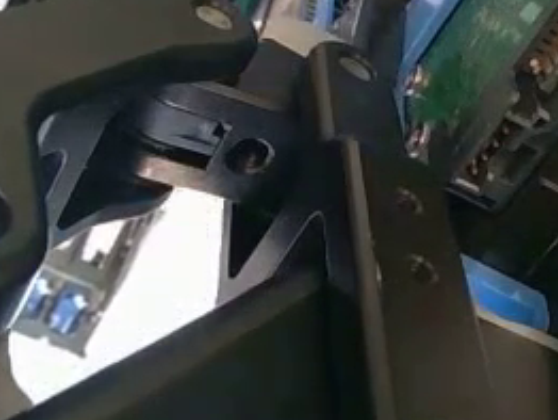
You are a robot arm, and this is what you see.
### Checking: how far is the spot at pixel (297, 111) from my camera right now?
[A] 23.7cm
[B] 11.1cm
[B]

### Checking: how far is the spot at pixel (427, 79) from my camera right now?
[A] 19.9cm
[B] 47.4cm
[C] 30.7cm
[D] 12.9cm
[D]

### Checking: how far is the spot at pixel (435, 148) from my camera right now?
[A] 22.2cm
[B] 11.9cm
[B]

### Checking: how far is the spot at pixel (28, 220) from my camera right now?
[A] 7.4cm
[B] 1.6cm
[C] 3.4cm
[A]

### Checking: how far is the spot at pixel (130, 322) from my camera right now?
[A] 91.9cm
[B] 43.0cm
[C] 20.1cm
[B]

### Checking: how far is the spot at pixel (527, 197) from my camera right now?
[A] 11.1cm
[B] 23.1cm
[A]

